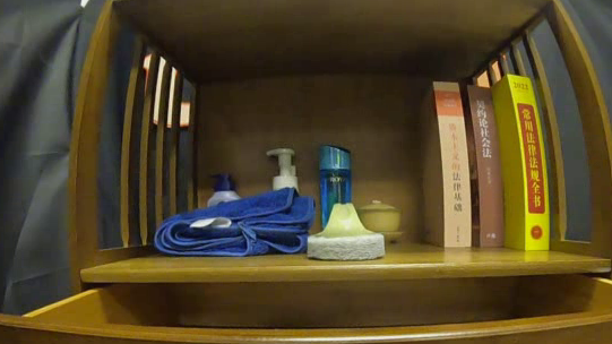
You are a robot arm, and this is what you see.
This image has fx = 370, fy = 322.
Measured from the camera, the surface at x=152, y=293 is 15 in away.
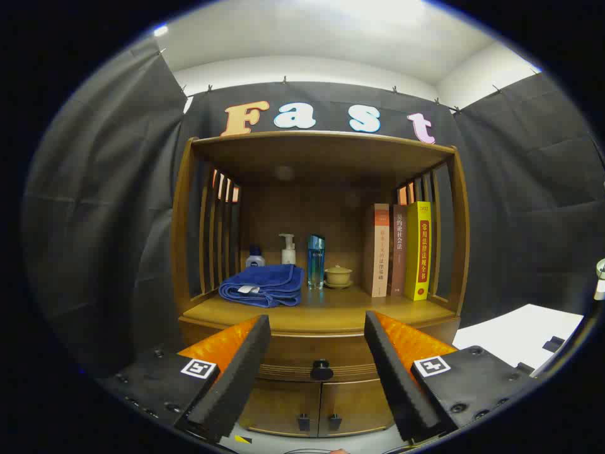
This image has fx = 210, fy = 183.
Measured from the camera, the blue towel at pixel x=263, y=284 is 17 in away.
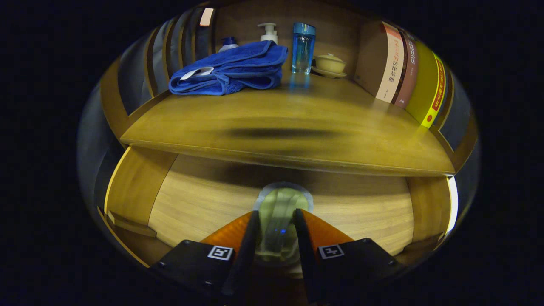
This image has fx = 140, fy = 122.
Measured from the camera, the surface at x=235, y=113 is 5 in away.
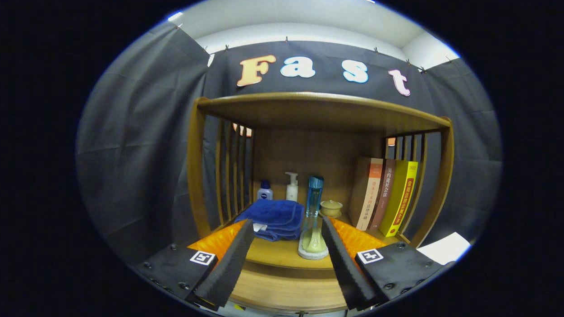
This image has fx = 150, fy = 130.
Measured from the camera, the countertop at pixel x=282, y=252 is 12 in away.
